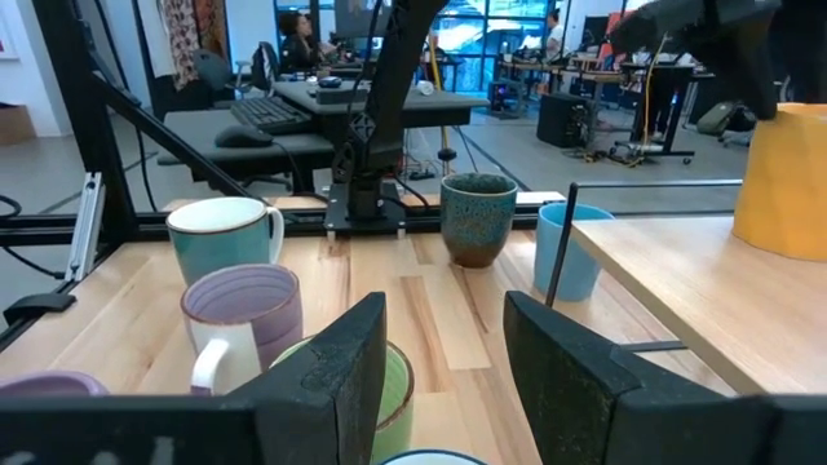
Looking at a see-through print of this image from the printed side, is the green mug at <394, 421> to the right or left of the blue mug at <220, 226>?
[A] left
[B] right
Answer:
[B]
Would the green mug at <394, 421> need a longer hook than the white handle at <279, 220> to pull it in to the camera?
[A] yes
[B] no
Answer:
[B]
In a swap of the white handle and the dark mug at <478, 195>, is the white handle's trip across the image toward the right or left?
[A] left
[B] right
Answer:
[B]
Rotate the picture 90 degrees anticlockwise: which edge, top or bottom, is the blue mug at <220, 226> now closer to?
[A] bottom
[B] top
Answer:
[A]
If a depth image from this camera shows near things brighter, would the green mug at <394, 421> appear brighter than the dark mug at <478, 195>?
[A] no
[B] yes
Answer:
[B]
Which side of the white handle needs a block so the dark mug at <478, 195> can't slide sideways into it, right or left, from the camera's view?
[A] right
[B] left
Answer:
[A]
